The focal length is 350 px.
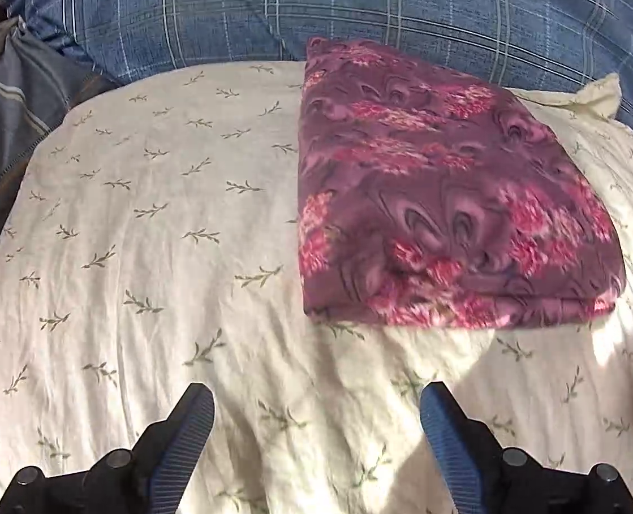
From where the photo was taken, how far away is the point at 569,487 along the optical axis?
54 mm

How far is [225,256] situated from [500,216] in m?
0.151

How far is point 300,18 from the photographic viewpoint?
0.380m

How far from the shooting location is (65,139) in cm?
30.6

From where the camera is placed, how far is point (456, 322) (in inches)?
6.40

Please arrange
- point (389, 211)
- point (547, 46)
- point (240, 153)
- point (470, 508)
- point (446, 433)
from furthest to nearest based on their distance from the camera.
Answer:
point (547, 46) → point (240, 153) → point (389, 211) → point (446, 433) → point (470, 508)

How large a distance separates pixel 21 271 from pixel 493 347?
0.336 meters

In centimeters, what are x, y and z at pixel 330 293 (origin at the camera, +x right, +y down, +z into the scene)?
(0.6, 1.6, 15.3)

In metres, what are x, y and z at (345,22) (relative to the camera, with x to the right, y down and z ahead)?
(0.037, -0.312, 0.383)

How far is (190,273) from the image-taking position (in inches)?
7.62

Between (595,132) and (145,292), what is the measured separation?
22.24 inches

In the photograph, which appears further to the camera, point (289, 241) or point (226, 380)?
point (289, 241)

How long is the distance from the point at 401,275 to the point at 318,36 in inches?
15.27

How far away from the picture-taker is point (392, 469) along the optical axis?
5.46 inches

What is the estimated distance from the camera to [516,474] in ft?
0.197

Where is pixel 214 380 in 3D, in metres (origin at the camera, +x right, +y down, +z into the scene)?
(-0.050, 0.059, 0.157)

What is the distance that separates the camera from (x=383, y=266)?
0.151 meters

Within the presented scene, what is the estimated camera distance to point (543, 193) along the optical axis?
0.159 m

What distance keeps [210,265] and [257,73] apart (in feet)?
0.850

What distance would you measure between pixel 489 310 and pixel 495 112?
17.4cm

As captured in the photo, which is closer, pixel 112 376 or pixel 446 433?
pixel 446 433

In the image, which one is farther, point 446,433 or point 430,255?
point 430,255

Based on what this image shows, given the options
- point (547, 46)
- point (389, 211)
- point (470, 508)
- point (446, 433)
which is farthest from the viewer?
point (547, 46)
